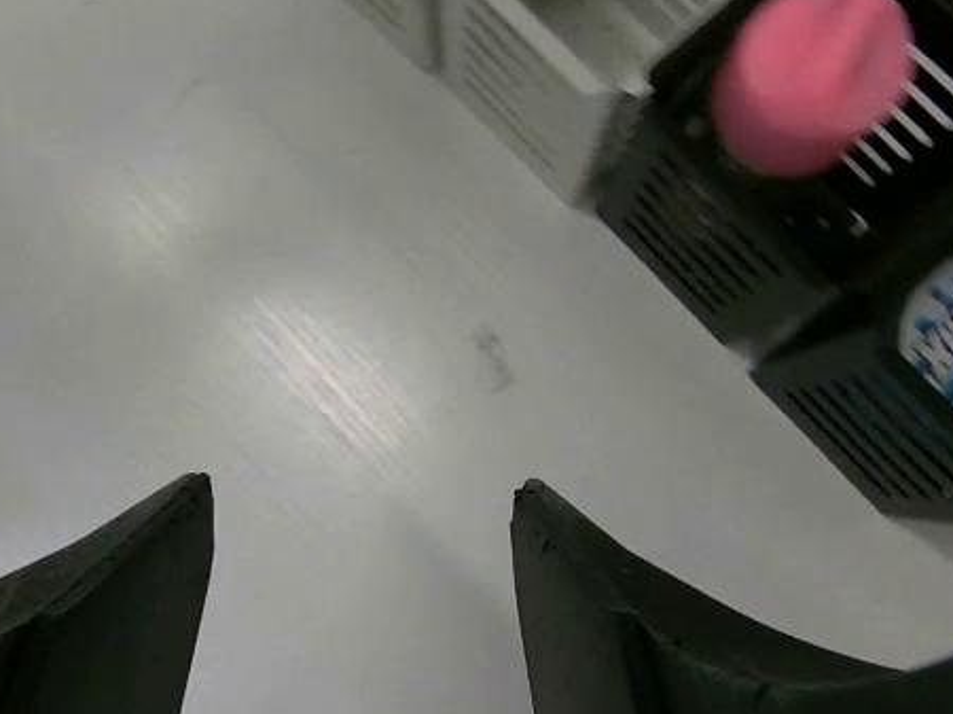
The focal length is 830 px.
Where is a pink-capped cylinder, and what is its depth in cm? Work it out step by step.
Pixel: (812, 73)
Edge pixels: (752, 9), (863, 135)
Size in pixels = √((863 − 752)² + (135 − 9)²) = 168 px
Physical size ≈ 4.4 cm
Distance from the camera = focal length × physical size ÷ size in pixels = 830 × 4.4 ÷ 168 = 21.7 cm
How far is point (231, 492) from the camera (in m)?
0.337
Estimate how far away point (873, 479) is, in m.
0.292
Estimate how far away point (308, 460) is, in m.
0.336
